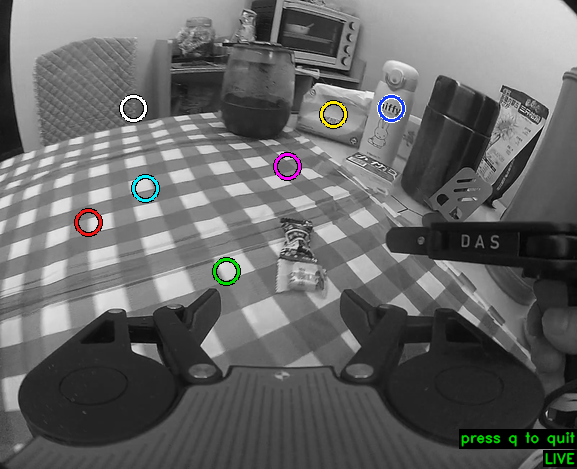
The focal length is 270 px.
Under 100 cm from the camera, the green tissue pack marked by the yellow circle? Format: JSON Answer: {"estimate": true}
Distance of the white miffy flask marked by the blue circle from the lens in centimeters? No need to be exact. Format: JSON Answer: {"estimate_cm": 37}
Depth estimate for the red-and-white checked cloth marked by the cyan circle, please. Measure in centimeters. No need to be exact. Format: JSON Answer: {"estimate_cm": 29}
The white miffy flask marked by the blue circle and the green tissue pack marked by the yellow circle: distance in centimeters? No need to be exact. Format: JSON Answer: {"estimate_cm": 14}
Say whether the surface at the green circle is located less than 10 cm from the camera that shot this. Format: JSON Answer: {"estimate": false}
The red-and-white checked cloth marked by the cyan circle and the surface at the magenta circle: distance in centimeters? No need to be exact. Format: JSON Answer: {"estimate_cm": 20}
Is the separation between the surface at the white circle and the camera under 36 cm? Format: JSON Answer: {"estimate": false}
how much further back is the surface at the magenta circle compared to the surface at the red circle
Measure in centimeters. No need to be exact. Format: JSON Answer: {"estimate_cm": 15}
